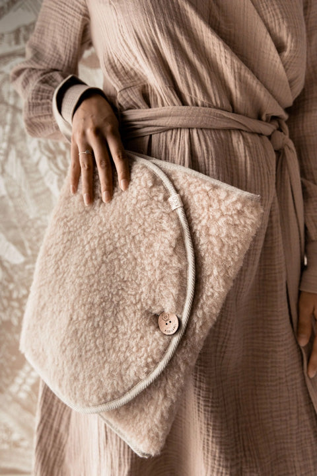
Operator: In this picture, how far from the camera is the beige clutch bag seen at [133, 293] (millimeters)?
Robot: 747 millimeters
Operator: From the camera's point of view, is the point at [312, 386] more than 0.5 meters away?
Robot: Yes
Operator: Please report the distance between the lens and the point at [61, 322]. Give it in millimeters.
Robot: 779 millimeters
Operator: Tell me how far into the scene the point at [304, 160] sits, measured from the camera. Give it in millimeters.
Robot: 974 millimeters
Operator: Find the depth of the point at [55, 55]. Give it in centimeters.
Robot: 96.8 centimeters
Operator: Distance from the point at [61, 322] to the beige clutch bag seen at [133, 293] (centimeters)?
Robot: 12.4 centimeters
